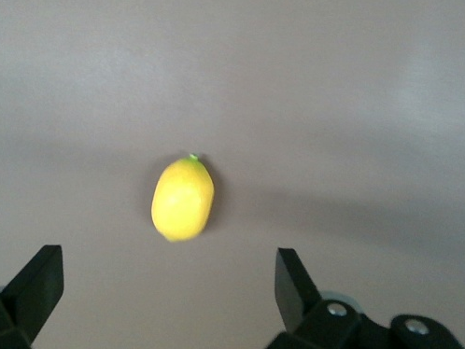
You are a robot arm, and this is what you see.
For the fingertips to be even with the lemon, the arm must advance 7.3 inches.
